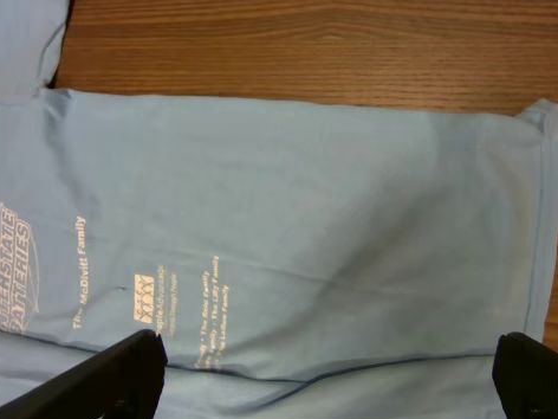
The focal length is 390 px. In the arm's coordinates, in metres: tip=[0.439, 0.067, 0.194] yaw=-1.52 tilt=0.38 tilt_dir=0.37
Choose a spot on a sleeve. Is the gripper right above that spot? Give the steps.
Sleeve: at (7, 31)
Going straight down, the gripper lands at: (362, 240)
Error right in the image ≈ -0.309 m
Error up in the image ≈ 0.173 m
Image right, in the arm's axes = (cos(yaw), sin(yaw)) = (cos(-1.52), sin(-1.52)) = (0.051, -0.999)
Image up, in the arm's axes = (-sin(yaw), cos(yaw)) = (0.999, 0.051)
Move = error right * image right + error up * image up = -0.309 * (0.051, -0.999) + 0.173 * (0.999, 0.051) = (0.157, 0.318) m
New position = tip + move = (0.439, 0.067) + (0.157, 0.318) = (0.596, 0.385) m
Length of the move = sqrt(0.157^2 + 0.318^2) = 0.355 m
Lined up (within 0.02 m)? 0.355 >= 0.02, so no
